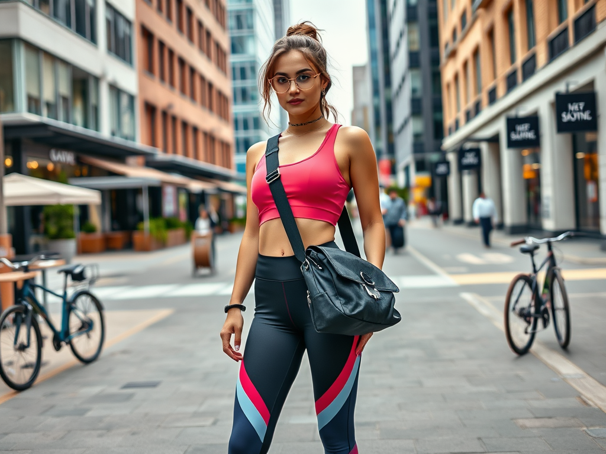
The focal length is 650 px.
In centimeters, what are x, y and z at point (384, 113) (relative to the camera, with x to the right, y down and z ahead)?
(957, -1340, 7612)

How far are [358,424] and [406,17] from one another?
52861 mm

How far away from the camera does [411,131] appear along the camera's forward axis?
54.5m

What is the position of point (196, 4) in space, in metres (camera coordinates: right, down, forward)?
(-6.82, -14.31, 41.56)

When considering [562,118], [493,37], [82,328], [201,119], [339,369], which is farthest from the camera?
[201,119]

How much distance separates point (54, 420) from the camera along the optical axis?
14.4 ft

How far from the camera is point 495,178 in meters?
28.7

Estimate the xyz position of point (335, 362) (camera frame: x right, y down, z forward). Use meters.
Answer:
(0.11, 0.46, 2.20)

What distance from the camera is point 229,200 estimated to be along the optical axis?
51.8m

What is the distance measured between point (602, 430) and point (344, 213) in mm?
2388

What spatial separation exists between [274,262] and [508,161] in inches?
936

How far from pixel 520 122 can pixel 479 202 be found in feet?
13.2

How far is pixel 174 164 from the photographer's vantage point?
3356cm

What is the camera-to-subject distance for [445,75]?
4028 centimetres

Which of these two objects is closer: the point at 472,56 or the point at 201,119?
the point at 472,56

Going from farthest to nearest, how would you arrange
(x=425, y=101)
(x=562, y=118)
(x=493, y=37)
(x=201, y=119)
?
(x=425, y=101)
(x=201, y=119)
(x=493, y=37)
(x=562, y=118)

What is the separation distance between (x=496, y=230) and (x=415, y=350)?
23.9 m

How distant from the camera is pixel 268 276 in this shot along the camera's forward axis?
2.25 metres

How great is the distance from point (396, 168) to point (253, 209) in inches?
2909

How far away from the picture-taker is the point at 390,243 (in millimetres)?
18266

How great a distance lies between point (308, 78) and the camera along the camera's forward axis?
2297 mm

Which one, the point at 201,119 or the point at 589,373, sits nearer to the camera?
the point at 589,373

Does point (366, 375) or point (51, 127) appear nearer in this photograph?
point (366, 375)
